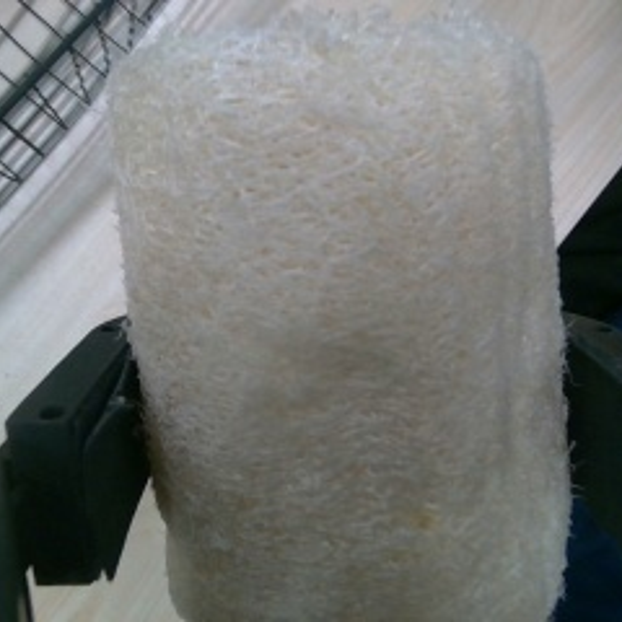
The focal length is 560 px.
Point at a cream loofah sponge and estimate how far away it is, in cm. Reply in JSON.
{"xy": [343, 312], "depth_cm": 6.4}
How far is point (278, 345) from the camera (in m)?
0.066
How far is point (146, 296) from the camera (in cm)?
7.1
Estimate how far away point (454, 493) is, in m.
0.070
